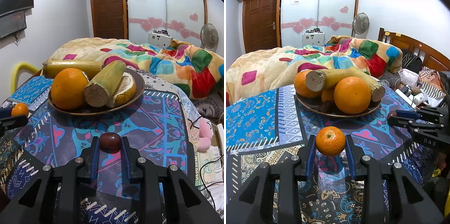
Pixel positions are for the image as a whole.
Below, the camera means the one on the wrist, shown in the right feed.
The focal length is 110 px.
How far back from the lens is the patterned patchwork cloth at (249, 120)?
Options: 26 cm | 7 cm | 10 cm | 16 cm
16 cm

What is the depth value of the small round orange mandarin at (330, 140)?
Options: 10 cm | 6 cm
10 cm

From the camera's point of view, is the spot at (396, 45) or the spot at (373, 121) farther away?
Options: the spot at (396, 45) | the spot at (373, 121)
the spot at (396, 45)

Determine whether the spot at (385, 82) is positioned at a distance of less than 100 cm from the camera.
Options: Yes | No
Yes

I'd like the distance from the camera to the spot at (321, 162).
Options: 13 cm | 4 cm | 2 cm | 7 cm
13 cm

